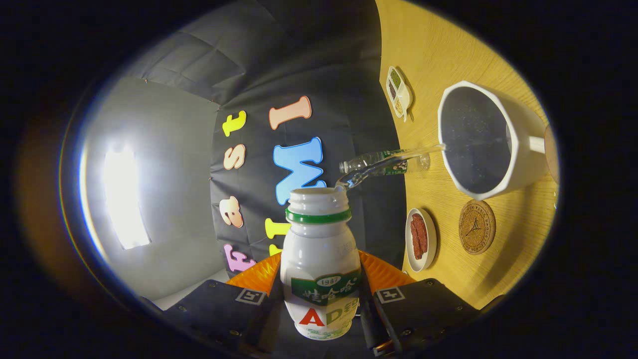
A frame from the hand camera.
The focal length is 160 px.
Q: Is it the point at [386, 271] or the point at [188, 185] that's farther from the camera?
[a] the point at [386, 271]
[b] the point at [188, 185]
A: b
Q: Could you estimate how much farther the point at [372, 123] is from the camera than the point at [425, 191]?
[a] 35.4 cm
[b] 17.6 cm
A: a
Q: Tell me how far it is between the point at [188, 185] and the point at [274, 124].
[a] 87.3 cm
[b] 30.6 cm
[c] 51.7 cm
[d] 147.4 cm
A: a
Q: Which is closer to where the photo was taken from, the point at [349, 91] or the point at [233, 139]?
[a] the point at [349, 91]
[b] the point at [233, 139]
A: a
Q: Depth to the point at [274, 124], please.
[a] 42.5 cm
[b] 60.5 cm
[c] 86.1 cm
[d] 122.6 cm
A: c
